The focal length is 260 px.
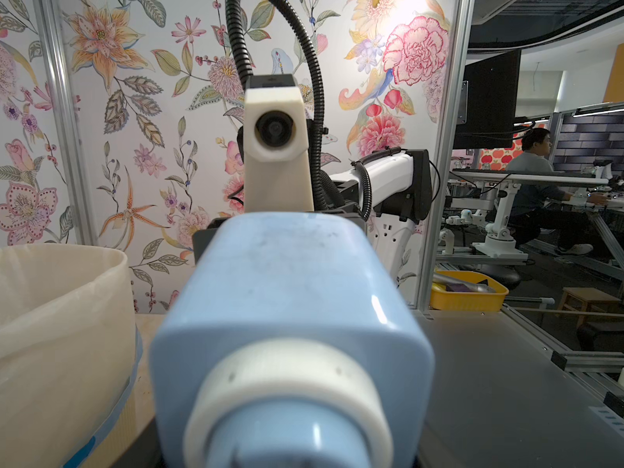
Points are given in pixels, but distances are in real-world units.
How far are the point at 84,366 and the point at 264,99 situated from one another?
1.078 feet

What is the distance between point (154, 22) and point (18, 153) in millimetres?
444

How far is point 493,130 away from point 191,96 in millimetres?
834

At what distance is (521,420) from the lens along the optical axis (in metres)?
0.524

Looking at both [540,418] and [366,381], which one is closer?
[366,381]

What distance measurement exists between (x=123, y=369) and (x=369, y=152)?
0.700 meters

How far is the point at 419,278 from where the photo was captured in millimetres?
855

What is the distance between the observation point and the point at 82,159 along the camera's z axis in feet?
2.284

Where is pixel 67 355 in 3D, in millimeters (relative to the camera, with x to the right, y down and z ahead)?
(-246, 114, 243)

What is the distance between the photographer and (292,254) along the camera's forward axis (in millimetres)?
65

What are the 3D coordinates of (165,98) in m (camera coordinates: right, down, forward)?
(-0.401, -0.346, 0.676)

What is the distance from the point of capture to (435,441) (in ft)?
0.195

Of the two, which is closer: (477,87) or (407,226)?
(407,226)

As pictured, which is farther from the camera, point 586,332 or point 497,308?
point 586,332

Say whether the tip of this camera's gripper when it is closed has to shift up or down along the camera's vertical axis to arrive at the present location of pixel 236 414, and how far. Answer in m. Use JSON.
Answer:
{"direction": "up", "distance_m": 0.019}

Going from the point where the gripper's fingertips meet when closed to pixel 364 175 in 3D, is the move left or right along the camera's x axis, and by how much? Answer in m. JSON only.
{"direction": "right", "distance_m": 0.078}

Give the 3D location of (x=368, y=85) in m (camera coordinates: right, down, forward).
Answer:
(0.147, -0.370, 0.708)

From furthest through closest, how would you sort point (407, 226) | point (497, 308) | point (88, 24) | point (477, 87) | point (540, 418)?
point (497, 308), point (477, 87), point (88, 24), point (540, 418), point (407, 226)

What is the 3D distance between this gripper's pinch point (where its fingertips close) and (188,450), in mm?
50

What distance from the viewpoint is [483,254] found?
1.332m

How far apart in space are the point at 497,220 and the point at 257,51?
123.0 centimetres

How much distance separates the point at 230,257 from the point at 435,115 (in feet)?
2.693

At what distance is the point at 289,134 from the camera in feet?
0.431

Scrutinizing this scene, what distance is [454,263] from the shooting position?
1.260m

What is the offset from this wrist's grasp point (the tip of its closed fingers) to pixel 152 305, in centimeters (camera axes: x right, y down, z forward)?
(-51.9, 17.4, 72.9)

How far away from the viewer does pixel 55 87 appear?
623mm

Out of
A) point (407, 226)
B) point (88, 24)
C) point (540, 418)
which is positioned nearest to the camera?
point (407, 226)
